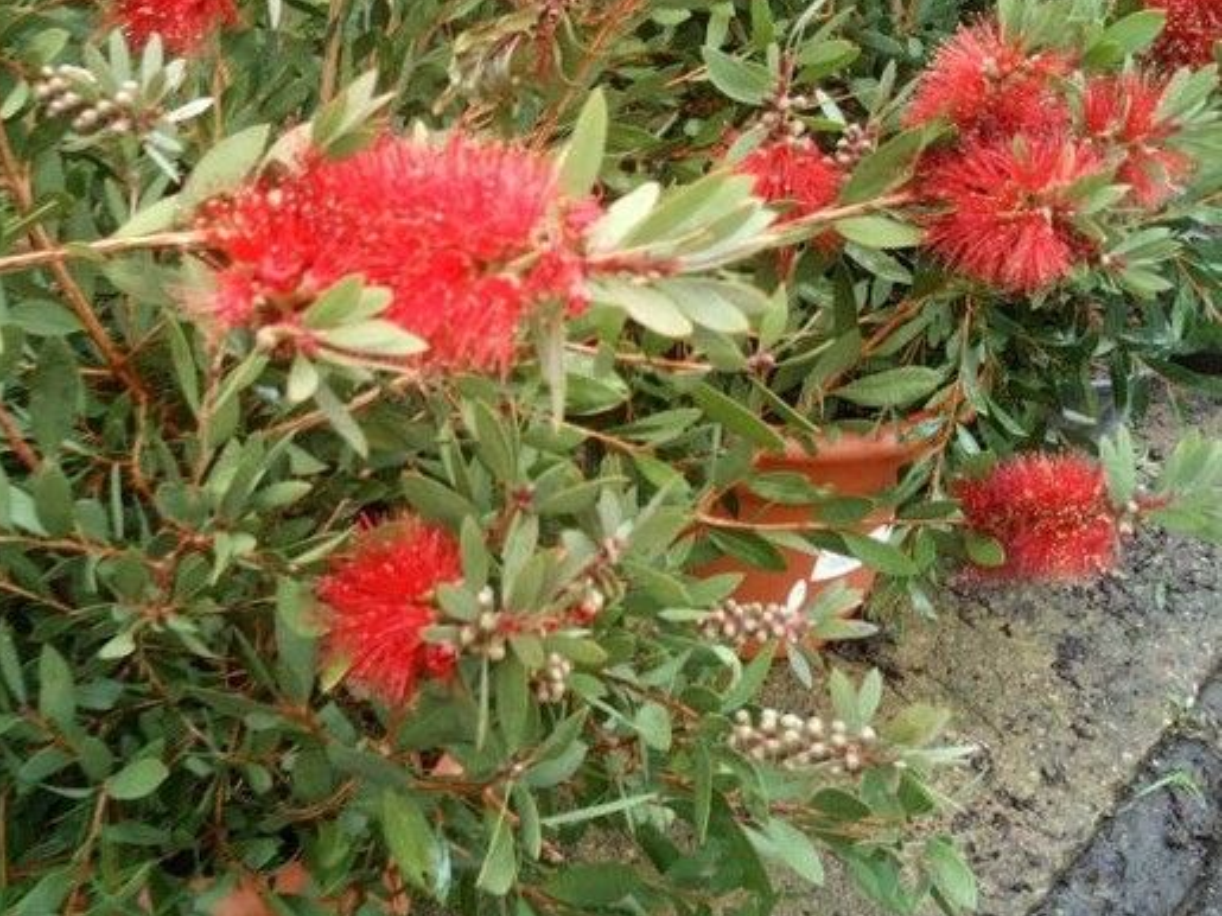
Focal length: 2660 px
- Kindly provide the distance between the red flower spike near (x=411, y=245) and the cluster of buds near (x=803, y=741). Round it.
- 29 centimetres or so.
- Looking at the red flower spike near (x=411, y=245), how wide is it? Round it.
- Roughly 6 centimetres.
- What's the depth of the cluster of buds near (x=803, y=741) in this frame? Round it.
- About 88 centimetres from the camera.
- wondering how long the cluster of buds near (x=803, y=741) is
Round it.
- Around 5 centimetres, longest side.
